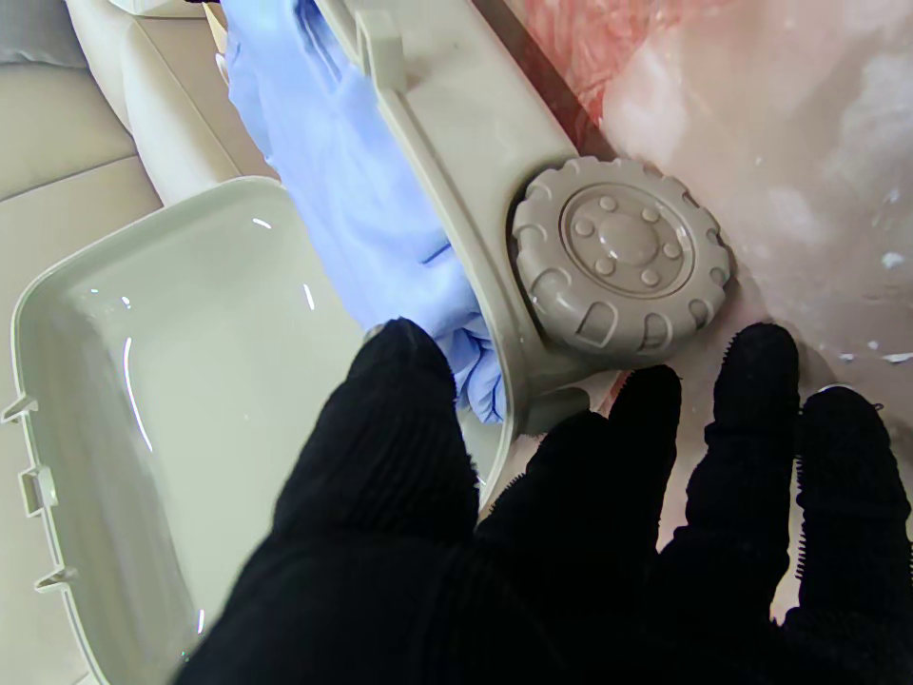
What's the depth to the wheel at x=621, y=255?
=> 12.5 centimetres
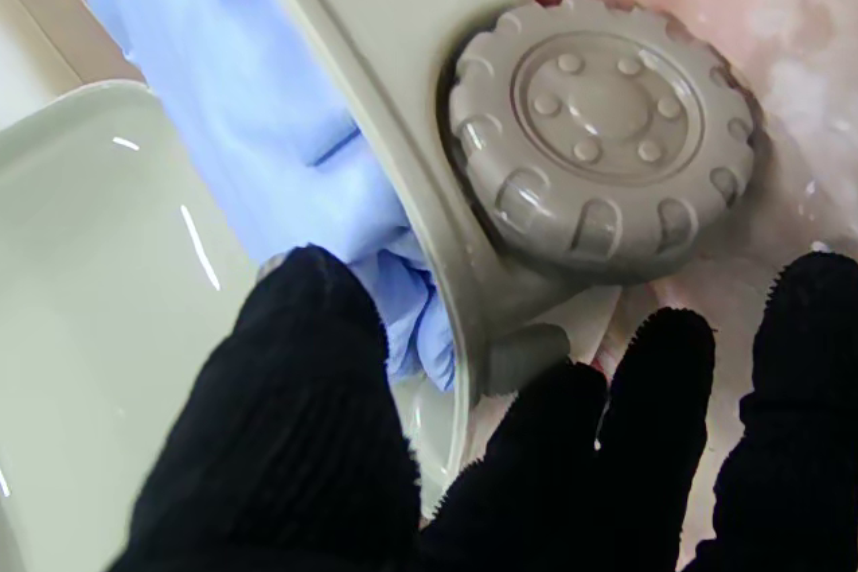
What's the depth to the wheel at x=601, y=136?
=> 12.7 centimetres
